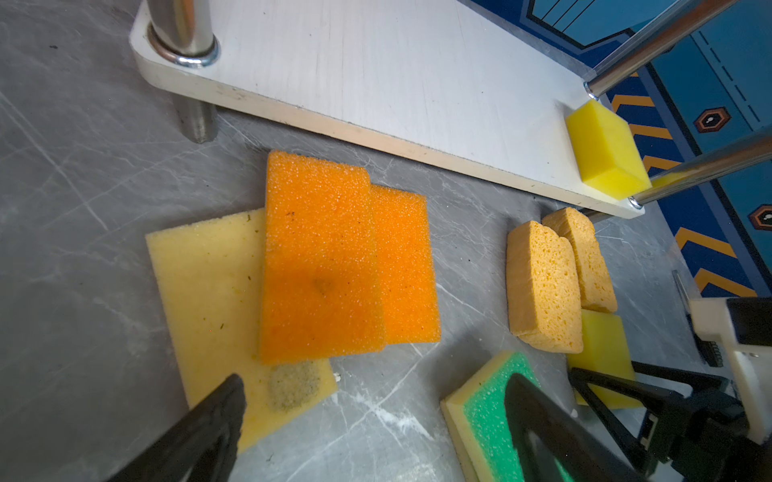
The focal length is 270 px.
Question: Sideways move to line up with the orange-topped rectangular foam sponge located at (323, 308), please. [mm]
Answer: 28 mm to the left

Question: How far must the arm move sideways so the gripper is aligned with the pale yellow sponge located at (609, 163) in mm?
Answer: 236 mm to the right

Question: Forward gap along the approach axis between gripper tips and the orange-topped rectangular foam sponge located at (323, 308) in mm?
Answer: ~56 mm

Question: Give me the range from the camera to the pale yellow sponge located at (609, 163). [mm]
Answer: ~269 mm

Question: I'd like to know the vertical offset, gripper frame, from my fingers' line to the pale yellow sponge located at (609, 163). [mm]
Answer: 28 mm up

